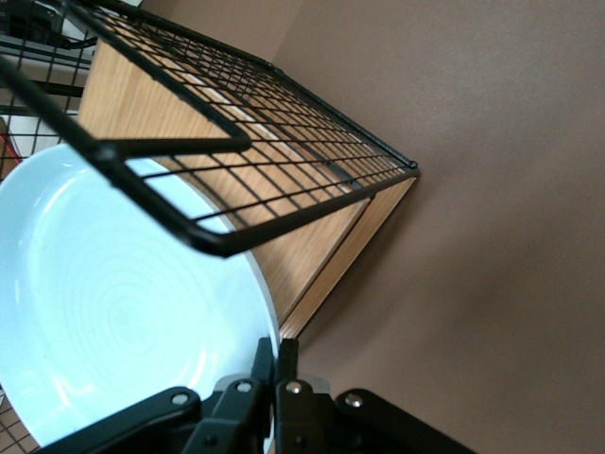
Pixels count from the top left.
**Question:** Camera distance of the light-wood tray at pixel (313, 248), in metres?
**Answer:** 0.157

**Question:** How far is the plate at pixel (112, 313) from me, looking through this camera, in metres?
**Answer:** 0.195

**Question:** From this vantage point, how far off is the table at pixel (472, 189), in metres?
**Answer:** 0.271

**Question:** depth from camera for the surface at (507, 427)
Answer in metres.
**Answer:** 0.293

